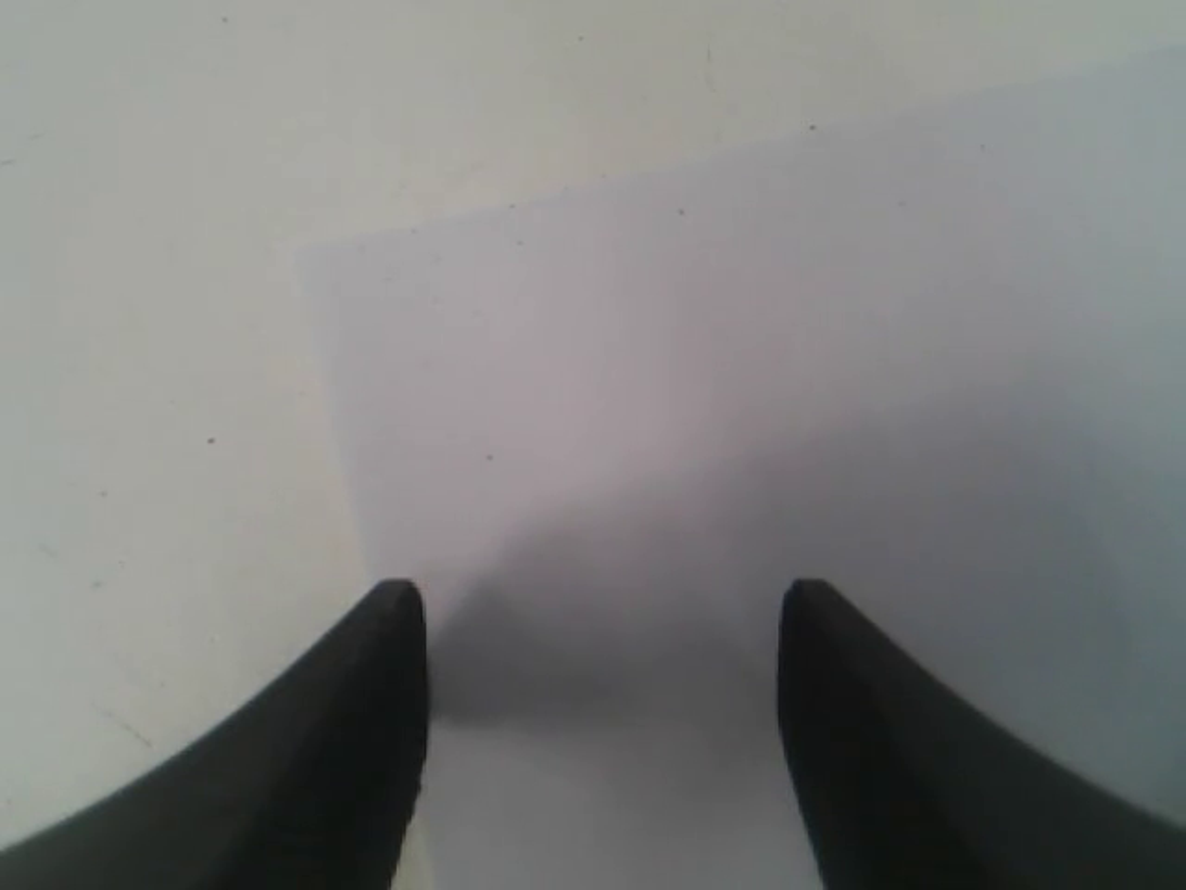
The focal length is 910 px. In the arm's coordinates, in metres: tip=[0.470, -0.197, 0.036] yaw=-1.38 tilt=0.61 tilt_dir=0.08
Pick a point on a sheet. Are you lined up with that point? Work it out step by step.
Sheet: pixel (742, 371)
Where the gripper would land if it went straight down: (596, 646)
Gap right in the picture: about 0.022 m
Gap up in the picture: about 0.041 m
Picture right, in the arm's axes = (cos(yaw), sin(yaw)) = (cos(-1.38), sin(-1.38)) = (0.190, -0.982)
Picture up, in the arm's axes = (-sin(yaw), cos(yaw)) = (0.982, 0.190)
Move = gap right * picture right + gap up * picture up = 0.022 * (0.190, -0.982) + 0.041 * (0.982, 0.190) = (0.044, -0.014) m
Target = tip + move = (0.470, -0.197) + (0.044, -0.014) = (0.514, -0.211) m
Distance to move = sqrt(0.044^2 + (-0.014)^2) = 0.046 m
Lined up (within 0.02 m)? 0.046 >= 0.02, so no
